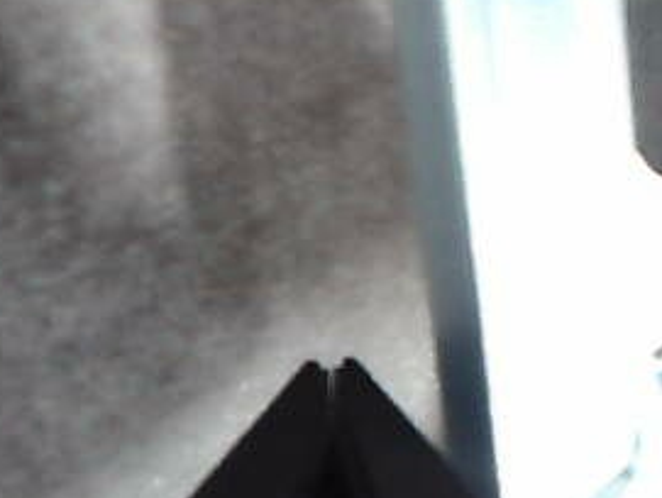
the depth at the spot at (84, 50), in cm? 11.7 centimeters
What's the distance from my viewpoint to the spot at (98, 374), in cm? 12.2 centimeters
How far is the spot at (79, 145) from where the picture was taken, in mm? 118 millimeters
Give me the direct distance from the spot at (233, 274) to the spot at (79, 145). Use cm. 2.7 centimeters
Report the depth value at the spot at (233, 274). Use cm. 13.5 centimeters
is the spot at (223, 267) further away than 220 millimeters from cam no
